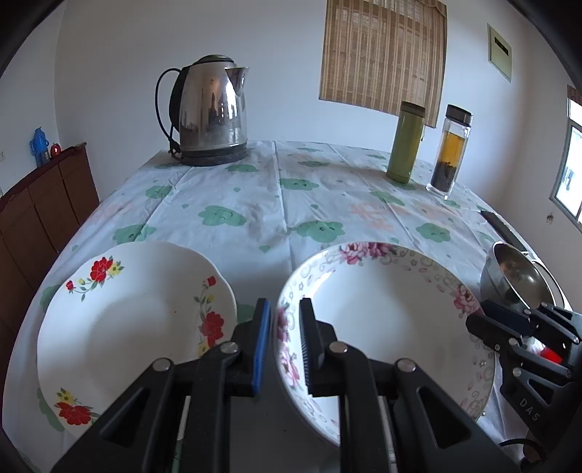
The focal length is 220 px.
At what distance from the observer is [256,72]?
121.6 cm

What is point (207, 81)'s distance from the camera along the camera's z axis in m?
0.332

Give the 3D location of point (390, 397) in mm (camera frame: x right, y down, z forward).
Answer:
(39, 54, 61)

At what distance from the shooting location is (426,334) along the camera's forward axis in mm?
147

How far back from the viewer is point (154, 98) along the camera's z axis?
1.208 meters

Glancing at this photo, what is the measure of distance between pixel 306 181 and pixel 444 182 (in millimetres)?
327

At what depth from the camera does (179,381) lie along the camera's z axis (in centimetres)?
6.3

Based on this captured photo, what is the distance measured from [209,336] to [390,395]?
11.1 cm

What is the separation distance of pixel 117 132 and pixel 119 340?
2063 millimetres

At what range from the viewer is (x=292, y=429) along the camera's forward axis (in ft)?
0.330

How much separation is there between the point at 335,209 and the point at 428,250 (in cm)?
14.1

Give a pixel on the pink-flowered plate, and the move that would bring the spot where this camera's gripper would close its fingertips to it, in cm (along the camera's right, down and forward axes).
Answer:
(386, 320), offset (8.1, 2.3, 2.8)

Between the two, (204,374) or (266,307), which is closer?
(204,374)

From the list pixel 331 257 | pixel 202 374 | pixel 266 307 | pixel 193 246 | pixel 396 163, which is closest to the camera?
pixel 202 374

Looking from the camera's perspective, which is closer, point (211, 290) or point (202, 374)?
point (202, 374)

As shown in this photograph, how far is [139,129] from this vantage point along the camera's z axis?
53.14 inches

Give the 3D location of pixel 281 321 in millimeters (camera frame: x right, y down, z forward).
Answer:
(-2, 41, 122)

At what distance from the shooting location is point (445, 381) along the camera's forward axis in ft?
0.363
